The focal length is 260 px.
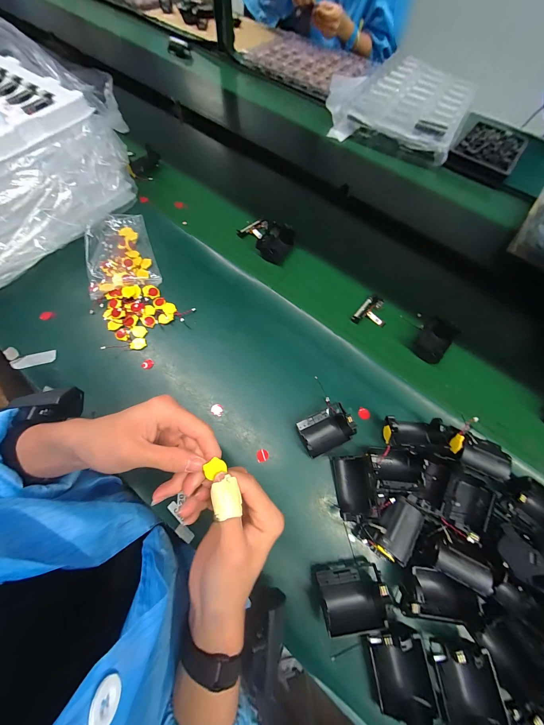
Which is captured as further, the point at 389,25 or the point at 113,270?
the point at 389,25

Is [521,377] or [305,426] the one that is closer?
[305,426]

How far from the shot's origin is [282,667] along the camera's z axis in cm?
78.6

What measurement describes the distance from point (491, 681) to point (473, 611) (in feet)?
0.194

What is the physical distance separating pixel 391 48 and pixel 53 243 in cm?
122.4

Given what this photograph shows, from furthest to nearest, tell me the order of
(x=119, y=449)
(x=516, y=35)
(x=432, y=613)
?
(x=516, y=35) → (x=432, y=613) → (x=119, y=449)

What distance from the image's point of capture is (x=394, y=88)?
0.719 metres

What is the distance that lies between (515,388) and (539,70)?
181.3 centimetres

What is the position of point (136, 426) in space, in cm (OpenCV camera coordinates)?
(-11.9, 5.6, 22.3)

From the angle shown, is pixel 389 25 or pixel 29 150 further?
pixel 389 25

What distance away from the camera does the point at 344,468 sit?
1.137 ft

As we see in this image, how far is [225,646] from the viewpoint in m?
0.216

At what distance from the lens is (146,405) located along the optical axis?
0.757 ft

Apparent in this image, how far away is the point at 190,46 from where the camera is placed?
2.740 ft

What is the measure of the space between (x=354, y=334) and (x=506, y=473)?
0.274 m

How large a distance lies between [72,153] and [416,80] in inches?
36.05

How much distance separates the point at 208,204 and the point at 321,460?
534mm

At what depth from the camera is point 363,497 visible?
0.333m

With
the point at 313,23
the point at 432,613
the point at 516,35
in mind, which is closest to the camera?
the point at 432,613

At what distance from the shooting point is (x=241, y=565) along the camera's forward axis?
21.0cm

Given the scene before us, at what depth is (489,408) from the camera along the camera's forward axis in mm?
404

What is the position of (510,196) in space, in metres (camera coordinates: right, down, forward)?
(0.586, -0.408, 0.628)

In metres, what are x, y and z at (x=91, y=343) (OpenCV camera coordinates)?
(-0.292, -0.031, 0.413)
